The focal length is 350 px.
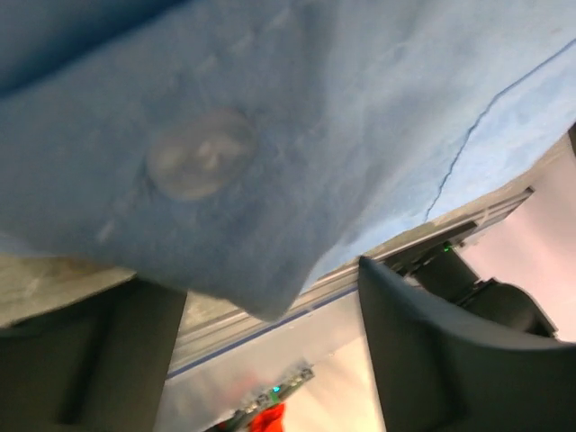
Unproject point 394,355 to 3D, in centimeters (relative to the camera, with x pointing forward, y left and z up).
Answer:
(9.8, -3.0, -3.8)

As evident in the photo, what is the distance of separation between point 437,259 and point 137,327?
408mm

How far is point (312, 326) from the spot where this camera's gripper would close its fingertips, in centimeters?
33.1

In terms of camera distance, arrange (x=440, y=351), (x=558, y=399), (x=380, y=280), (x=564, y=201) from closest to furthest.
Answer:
(x=558, y=399), (x=440, y=351), (x=380, y=280), (x=564, y=201)

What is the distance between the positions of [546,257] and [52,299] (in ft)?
2.349

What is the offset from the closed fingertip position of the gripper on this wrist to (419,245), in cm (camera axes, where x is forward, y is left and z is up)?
(26.8, -16.4, -1.4)

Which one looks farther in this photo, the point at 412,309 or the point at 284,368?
the point at 284,368

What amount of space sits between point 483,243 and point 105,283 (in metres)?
0.712

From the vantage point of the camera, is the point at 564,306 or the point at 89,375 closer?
the point at 89,375

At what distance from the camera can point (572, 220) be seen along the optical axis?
1.843 ft

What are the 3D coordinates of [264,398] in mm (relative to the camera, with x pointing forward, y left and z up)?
(770, 50, -396)

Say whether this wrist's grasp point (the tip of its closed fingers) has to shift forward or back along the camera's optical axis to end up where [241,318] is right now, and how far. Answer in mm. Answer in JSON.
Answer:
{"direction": "forward", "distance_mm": 124}

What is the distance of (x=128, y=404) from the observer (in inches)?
3.68

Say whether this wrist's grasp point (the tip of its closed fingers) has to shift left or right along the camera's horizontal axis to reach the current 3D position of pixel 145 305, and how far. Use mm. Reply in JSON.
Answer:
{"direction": "left", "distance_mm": 36}

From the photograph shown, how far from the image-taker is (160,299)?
115 millimetres

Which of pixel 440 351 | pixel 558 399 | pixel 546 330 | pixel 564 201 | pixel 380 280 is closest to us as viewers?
pixel 558 399

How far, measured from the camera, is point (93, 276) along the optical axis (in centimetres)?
13.7

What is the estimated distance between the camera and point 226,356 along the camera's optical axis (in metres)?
0.337

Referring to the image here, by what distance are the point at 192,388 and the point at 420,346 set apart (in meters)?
0.348

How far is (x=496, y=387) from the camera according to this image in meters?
0.053

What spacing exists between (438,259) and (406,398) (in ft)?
1.251

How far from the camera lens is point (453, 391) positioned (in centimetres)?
6.3

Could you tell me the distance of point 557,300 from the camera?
603mm

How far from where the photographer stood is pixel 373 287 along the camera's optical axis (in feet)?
0.403

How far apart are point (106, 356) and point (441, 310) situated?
8.1 cm

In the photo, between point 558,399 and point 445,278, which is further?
point 445,278

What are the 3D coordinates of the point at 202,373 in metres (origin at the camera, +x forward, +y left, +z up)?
(0.338, 0.082, -0.150)
